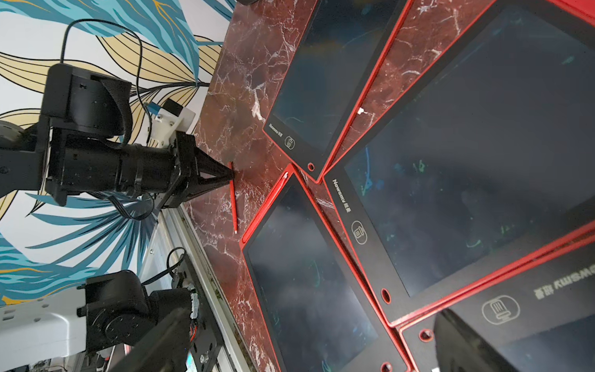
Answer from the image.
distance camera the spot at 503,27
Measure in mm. approx. 171 mm
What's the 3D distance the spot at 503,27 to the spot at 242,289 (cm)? approx. 38.0 cm
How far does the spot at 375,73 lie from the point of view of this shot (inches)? approx. 9.8 in
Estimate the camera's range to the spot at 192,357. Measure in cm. approx. 44.4 cm
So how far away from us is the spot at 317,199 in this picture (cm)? approx. 29.1 cm
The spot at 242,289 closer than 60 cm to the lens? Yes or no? yes
